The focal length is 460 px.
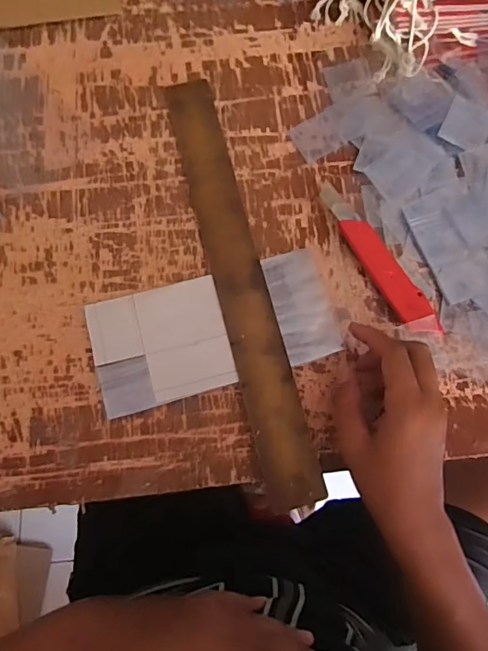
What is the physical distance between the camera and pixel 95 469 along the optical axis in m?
0.41

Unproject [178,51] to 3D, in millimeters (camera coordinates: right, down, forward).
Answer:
(-72, -303, 513)

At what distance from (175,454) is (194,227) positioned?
216 millimetres

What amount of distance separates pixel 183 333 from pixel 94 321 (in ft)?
0.27

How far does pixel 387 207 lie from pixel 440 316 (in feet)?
0.38

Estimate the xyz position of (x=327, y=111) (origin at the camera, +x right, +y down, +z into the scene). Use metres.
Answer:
(0.088, -0.226, 0.491)

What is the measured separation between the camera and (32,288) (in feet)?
1.46

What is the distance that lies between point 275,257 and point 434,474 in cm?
23.3

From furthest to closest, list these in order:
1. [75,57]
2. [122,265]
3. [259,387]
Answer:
1. [75,57]
2. [122,265]
3. [259,387]

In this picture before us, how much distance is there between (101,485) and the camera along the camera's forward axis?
403 mm

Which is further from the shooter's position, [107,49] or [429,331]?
[107,49]

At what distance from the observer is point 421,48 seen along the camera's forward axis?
0.48m

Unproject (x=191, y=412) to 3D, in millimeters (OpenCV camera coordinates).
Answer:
(-47, 78, 418)

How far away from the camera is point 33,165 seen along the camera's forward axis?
18.71 inches

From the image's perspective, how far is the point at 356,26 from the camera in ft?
1.71

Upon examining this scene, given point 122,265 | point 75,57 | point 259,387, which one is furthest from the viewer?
point 75,57

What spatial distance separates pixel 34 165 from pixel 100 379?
9.29 inches

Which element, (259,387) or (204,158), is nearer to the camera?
(259,387)

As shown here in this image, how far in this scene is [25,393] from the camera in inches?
16.64

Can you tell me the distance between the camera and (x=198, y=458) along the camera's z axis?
40.8 cm

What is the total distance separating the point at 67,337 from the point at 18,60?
0.32 metres

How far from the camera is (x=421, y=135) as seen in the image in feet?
1.55

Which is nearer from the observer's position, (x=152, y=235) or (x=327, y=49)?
(x=152, y=235)
